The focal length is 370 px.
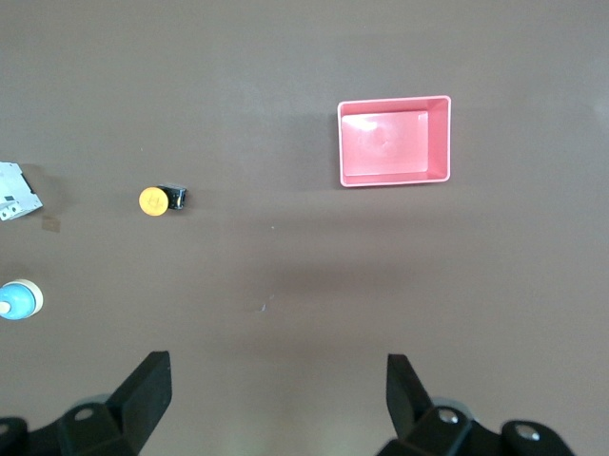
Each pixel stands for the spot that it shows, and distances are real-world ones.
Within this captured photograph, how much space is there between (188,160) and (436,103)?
0.365 m

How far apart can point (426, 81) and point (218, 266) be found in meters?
0.421

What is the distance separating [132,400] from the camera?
0.116 meters

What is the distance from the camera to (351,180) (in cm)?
54.1

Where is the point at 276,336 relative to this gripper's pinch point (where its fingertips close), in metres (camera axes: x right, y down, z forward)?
(-0.040, 0.118, 0.446)

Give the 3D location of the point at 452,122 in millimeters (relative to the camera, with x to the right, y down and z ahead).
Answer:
(213, -158, 537)

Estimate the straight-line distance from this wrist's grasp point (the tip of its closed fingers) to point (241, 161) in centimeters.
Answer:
43.3

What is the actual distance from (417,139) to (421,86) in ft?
0.242

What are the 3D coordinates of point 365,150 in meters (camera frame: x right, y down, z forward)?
(0.088, -0.118, 0.550)

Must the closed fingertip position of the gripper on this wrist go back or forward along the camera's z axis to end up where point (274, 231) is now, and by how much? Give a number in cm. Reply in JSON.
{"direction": "forward", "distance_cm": 41.2}

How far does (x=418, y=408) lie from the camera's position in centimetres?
11.4

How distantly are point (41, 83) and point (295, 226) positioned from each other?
1.417 ft

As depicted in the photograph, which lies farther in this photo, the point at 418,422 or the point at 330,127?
the point at 330,127

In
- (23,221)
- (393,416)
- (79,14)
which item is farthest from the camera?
(23,221)

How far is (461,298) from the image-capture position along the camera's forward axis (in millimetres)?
590

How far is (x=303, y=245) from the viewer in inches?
22.80

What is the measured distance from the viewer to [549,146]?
21.31 inches

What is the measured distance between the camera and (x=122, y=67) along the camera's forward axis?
53.2cm

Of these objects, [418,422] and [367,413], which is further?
[367,413]

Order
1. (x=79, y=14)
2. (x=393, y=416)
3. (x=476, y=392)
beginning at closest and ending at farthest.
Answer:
(x=393, y=416)
(x=79, y=14)
(x=476, y=392)

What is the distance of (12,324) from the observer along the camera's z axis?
61.6 centimetres

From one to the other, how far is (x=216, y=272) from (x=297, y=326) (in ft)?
0.521

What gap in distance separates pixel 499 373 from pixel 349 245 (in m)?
0.339

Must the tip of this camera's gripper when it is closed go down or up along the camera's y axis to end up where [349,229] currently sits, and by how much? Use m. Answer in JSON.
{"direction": "up", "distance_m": 0.060}

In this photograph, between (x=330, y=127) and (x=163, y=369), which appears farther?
(x=330, y=127)

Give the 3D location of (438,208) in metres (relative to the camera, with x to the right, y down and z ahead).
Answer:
(0.201, -0.032, 0.563)

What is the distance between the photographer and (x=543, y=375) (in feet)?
2.015
